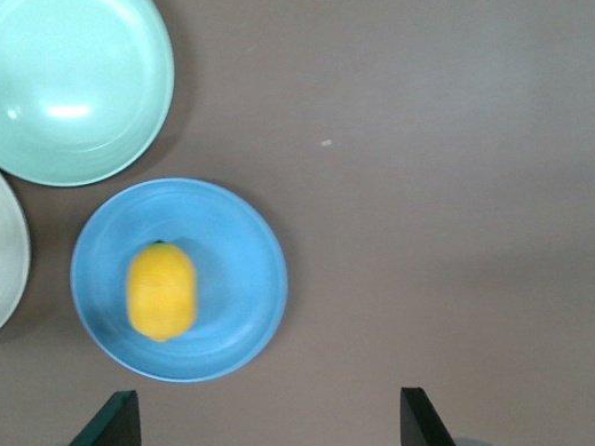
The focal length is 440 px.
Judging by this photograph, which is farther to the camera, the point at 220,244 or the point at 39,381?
the point at 39,381

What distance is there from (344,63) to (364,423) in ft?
1.197

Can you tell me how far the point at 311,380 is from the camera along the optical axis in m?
0.455

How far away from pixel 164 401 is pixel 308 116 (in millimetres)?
325

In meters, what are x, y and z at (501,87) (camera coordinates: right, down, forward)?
(0.189, -0.125, 0.410)

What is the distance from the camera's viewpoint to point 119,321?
16.76 inches

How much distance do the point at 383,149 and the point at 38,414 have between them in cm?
44.6

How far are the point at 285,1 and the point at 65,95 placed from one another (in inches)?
8.42

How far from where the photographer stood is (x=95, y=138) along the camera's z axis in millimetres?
404

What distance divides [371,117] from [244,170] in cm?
12.8

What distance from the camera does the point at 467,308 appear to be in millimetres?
445

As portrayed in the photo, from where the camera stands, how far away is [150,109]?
39.0cm

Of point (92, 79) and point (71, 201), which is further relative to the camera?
point (71, 201)

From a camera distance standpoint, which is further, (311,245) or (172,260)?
(311,245)

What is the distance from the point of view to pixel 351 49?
40.2cm

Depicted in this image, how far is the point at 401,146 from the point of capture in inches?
16.42

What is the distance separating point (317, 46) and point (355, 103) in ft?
0.200

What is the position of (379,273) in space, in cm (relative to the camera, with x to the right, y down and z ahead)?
(8.1, 5.1, 43.8)

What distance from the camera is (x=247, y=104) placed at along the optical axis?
0.409 metres

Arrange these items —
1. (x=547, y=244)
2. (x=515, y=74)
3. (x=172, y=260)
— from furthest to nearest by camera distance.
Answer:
(x=547, y=244), (x=515, y=74), (x=172, y=260)

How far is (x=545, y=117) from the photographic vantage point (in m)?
0.416

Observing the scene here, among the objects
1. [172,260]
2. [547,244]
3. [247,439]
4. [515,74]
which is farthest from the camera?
[247,439]

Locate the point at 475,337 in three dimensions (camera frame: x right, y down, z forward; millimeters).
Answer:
(183, 119, 450)
